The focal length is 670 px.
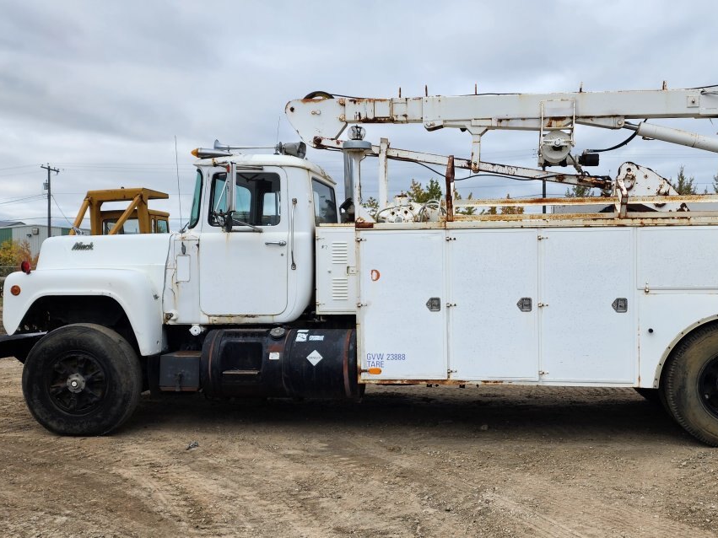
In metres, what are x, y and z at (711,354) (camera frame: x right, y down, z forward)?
(2.99, 0.72, 5.52)

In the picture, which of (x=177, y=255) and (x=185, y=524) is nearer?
(x=185, y=524)

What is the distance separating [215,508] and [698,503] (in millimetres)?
3266

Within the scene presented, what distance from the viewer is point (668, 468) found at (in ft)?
16.8

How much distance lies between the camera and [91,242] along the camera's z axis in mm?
6729

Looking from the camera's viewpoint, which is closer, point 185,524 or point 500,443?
point 185,524

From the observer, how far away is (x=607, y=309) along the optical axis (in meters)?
5.64

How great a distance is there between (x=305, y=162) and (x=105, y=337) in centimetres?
247

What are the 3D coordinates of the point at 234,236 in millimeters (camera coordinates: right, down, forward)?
(-1163, -307, 6416)

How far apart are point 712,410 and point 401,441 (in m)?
2.73

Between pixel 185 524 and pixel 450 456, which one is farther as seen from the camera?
pixel 450 456

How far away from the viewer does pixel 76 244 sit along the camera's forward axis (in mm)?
6769

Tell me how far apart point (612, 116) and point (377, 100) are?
2.44 meters

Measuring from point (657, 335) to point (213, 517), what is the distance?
12.5 feet

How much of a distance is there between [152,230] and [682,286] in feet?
17.1

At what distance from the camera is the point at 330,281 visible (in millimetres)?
6267

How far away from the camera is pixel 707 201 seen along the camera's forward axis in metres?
5.49

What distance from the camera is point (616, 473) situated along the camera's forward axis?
5079 millimetres

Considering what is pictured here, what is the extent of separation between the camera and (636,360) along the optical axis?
221 inches

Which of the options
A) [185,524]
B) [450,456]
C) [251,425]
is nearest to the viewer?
[185,524]

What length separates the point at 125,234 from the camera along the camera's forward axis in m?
6.96

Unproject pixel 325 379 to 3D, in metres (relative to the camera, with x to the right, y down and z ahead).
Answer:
(-0.30, 0.99, 6.07)

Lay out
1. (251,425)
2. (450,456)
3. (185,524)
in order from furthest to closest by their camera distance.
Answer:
(251,425), (450,456), (185,524)
